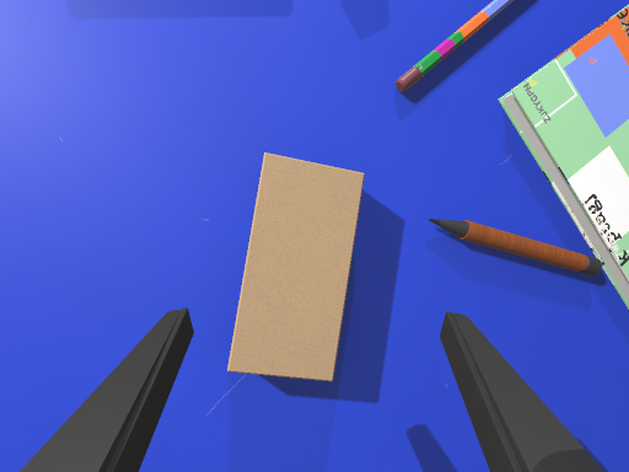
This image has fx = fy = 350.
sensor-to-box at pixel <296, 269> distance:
157 mm
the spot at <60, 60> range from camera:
162 mm
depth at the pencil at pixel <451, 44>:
192 mm
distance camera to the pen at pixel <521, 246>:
193 mm
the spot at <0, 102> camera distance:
157 mm
